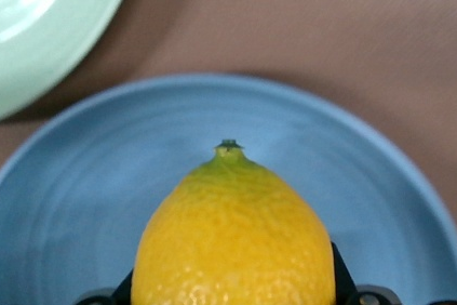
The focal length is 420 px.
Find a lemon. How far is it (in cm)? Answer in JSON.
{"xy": [233, 284], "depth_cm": 9.6}
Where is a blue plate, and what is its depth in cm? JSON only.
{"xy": [64, 212], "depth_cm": 16.9}
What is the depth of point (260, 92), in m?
0.15
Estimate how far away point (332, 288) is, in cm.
11.2
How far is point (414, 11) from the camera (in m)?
0.15
